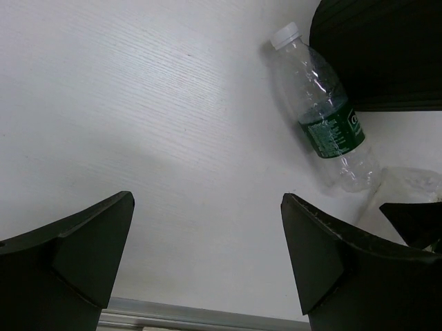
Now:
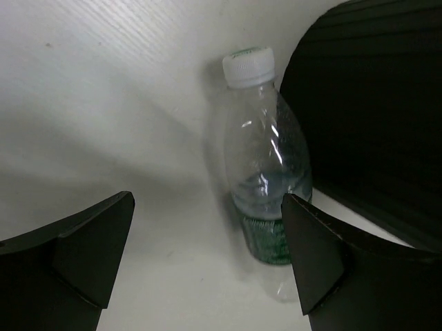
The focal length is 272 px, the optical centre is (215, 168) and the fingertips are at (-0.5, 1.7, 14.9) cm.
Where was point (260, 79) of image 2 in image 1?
[291, 38]
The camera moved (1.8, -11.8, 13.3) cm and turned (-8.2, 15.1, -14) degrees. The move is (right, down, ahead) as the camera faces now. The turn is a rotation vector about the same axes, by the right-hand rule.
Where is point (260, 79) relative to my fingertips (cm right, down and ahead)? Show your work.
Match in image 1: (291, 38)
Lens distortion: small
Corrected for the turn = (291, 38) rotated by (8.2, -15.1, 14) degrees = (255, 10)
Disparity in y = 10 - 79 = -69 px
Pixels from centre = 10 - 168 = -158 px
Depth = (focal length * move down - pixels from centre * move ahead) / disparity = (272 * (-11.8) - (-158) * 13.3) / (-69) = (-3209.6 - (-2101.4)) / (-69) = -1108.2 / (-69) = 16.1 cm
Right of the camera = (x - centre x) * depth / focal length = (260 - 215) * 16.1 / 272 = 2.7 cm
Down from the camera = (y - centre y) * depth / focal length = (79 - 168) * 16.1 / 272 = -5.3 cm
From the fingertips = (right, down, depth) - fingertips = (2.7, -5.3, 16.1) - (-0.5, 1.7, 14.9) = (3.2, -7.0, 1.2) cm
Between the fingers? no
